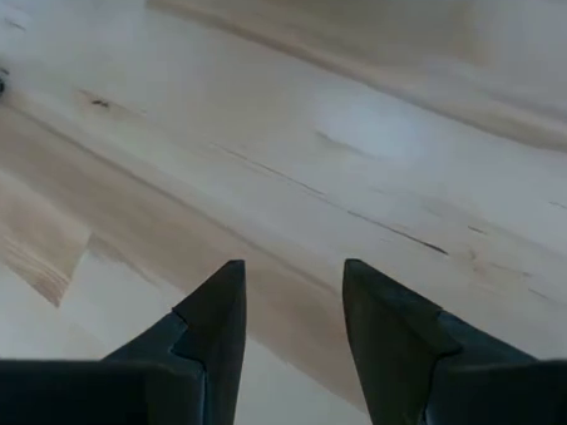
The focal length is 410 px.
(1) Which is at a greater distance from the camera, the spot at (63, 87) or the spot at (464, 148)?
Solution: spot at (63, 87)
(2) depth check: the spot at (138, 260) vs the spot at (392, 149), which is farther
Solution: spot at (138, 260)
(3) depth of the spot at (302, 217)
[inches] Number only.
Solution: 6.5
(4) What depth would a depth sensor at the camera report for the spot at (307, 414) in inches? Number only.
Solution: 6.2
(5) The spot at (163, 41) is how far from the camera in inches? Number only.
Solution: 7.5
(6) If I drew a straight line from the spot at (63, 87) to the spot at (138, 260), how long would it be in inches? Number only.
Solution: 4.1
